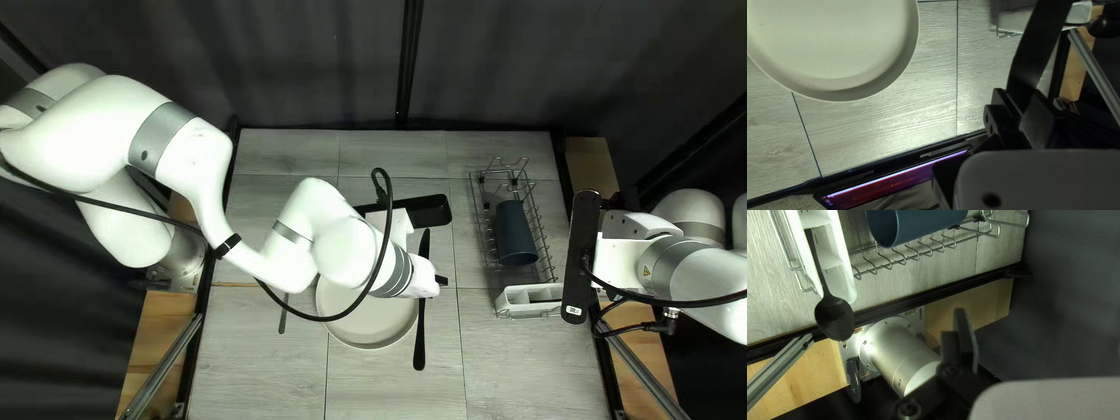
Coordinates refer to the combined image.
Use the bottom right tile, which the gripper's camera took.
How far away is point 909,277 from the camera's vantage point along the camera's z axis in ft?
1.738

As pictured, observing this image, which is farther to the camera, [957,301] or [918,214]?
[957,301]

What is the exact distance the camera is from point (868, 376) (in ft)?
1.844

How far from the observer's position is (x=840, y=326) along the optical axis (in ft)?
0.976

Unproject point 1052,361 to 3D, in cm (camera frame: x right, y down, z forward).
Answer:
(32.4, 12.7, 74.7)

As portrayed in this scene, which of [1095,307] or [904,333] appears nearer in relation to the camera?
[904,333]

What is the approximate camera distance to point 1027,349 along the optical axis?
800mm

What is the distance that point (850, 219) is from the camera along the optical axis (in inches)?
16.57

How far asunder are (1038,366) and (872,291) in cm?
53.6

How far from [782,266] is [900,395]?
26.9 centimetres

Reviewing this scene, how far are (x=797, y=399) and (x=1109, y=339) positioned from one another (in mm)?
659

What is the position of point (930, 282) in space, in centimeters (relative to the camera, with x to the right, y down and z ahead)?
(-0.7, -6.7, 56.4)

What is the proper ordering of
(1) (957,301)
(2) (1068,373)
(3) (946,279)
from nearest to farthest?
(3) (946,279)
(1) (957,301)
(2) (1068,373)

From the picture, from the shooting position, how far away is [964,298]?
25.22 inches

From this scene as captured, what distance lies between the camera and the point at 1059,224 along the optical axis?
2.082 ft

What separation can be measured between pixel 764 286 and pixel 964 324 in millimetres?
369

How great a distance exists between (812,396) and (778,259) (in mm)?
266

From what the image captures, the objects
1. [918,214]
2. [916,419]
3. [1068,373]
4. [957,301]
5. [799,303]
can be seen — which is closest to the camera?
[916,419]

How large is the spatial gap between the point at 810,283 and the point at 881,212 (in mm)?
156

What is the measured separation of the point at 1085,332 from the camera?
655 mm

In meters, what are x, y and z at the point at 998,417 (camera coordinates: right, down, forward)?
(0.017, 0.028, 0.074)

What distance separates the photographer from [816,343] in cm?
47.4

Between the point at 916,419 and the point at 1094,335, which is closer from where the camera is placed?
the point at 916,419
